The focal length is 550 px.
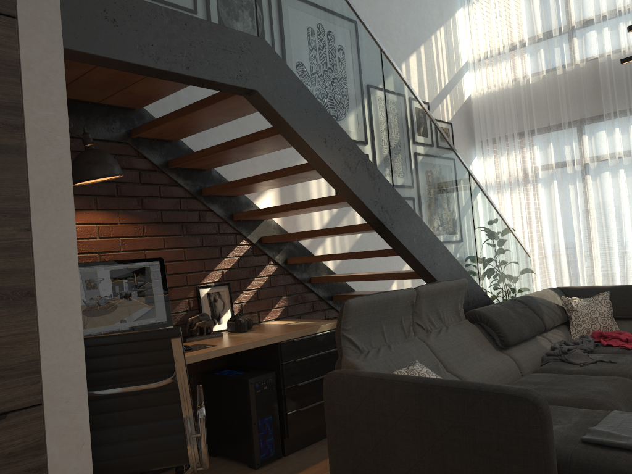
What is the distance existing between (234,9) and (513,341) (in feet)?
8.47

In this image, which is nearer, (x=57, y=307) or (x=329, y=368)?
(x=57, y=307)

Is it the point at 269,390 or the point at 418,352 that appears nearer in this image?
the point at 418,352

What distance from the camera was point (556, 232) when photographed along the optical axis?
20.6 ft

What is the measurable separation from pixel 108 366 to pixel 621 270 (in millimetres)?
5438

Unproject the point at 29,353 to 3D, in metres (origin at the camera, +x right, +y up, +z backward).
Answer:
(-0.83, -0.34, -1.59)

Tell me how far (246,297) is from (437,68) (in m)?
3.92

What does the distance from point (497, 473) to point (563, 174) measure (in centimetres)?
492

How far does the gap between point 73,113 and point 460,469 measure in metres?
2.72

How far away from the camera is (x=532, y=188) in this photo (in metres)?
6.31

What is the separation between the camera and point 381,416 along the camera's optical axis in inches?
94.6

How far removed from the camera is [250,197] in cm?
407

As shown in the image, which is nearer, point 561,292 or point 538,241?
point 561,292

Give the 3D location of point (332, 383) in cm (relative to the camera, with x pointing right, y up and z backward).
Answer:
(8, -70, -260)

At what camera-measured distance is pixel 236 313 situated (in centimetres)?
388

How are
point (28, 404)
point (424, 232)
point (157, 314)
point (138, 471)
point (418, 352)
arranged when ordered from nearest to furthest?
point (28, 404)
point (138, 471)
point (418, 352)
point (157, 314)
point (424, 232)

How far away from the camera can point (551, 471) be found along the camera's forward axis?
6.43 ft

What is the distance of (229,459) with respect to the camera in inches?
134

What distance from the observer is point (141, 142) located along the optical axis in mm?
3426

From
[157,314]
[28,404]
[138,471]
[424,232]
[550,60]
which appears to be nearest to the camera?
[28,404]

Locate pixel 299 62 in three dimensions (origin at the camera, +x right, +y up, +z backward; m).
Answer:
(-0.09, 0.92, -2.87)

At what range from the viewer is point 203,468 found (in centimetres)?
216

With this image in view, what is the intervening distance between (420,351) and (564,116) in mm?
4220
